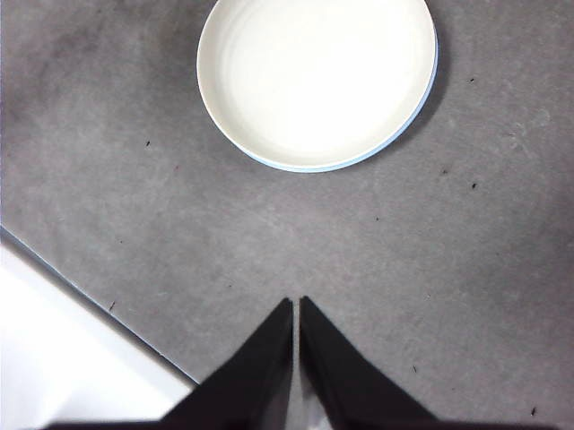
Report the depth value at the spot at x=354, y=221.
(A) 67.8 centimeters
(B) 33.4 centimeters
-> B
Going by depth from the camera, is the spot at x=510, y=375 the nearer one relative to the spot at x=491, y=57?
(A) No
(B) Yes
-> B
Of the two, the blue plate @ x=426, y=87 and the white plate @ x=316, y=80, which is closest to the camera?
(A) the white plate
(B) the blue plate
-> B
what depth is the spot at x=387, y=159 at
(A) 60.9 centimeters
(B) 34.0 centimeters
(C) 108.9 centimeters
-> B
